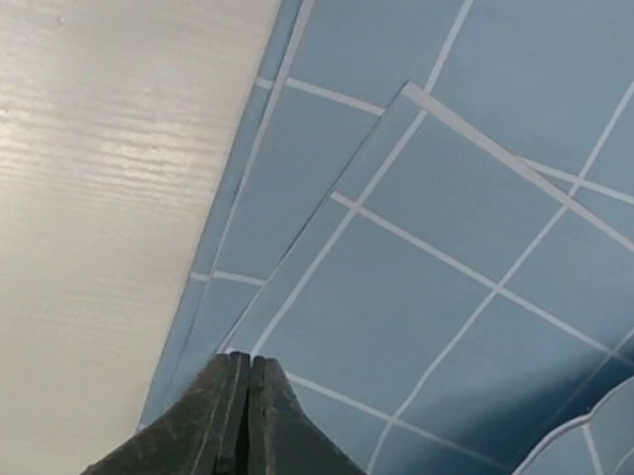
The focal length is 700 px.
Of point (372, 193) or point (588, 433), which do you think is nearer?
point (372, 193)

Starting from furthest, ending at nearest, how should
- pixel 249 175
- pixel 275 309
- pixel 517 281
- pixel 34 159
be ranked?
pixel 517 281 > pixel 275 309 > pixel 249 175 > pixel 34 159

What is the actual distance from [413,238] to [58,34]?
0.524ft

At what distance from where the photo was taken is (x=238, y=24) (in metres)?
0.248

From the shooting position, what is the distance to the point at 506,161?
295 mm

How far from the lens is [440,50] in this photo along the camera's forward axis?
0.880 ft

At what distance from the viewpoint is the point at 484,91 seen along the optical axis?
28.0cm

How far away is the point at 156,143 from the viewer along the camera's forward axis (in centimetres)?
25.9

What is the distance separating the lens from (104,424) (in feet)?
1.014

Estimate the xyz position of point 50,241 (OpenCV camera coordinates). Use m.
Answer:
(-0.104, 0.002, 0.267)

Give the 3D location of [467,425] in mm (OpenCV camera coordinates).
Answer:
(76, 96, 356)

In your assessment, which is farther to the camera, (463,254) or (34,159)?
(463,254)

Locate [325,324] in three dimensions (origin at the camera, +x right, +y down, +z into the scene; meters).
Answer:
(0.004, 0.039, 0.311)

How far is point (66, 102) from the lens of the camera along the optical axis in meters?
0.246

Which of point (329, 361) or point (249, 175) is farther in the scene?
point (329, 361)

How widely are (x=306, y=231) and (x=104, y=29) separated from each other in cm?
10.9

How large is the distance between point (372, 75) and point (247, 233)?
7.8 cm

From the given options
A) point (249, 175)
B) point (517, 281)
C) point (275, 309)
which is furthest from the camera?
point (517, 281)

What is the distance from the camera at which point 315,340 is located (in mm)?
313

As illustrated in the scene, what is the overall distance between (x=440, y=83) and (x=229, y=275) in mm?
113

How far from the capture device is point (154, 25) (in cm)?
24.2

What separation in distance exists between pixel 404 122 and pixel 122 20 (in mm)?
111

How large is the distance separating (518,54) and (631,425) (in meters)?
0.194
